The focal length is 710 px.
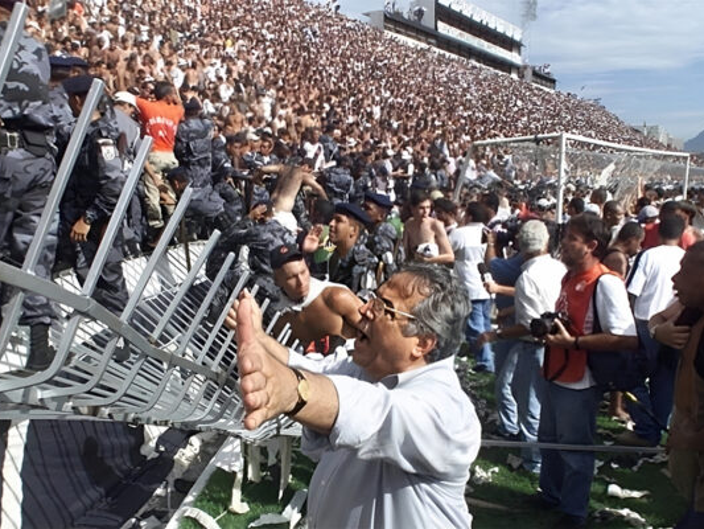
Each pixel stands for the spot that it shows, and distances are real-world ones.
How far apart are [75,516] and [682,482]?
110 inches

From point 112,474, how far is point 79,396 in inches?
98.7

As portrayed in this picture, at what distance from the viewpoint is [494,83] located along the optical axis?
50.8 m

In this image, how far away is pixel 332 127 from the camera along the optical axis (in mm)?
15309

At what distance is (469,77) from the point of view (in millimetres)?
48647

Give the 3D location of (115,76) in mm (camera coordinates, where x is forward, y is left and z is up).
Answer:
(10644, 3559, 2833)

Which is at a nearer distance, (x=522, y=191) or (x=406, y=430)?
(x=406, y=430)

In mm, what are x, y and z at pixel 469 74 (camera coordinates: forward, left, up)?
(49837, -8239, 13291)

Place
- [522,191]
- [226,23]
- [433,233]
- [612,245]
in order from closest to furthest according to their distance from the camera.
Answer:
[612,245] → [433,233] → [522,191] → [226,23]

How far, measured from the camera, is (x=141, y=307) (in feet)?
8.05

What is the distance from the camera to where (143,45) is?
1364 centimetres

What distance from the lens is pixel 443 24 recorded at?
63.6 meters

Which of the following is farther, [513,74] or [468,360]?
[513,74]

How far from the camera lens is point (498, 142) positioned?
32.6ft

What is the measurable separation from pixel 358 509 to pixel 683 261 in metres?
2.00

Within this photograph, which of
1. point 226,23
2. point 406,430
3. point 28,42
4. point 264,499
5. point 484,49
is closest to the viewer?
point 406,430

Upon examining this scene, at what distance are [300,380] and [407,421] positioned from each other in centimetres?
31

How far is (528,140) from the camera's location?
9815mm

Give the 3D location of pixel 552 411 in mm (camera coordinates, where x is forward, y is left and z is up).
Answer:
(4372, -1233, -905)

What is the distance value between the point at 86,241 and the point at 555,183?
24.4 ft

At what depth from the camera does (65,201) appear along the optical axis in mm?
4528

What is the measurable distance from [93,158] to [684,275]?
3234mm

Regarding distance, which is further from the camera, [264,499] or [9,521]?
[264,499]
